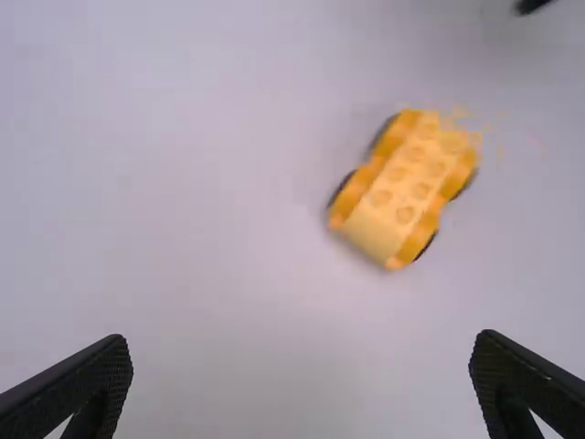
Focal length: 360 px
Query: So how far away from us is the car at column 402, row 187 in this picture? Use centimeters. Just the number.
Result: 18.8
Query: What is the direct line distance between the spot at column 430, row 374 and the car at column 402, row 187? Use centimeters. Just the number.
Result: 10.9
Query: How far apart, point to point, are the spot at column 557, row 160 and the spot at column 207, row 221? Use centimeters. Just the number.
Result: 23.8
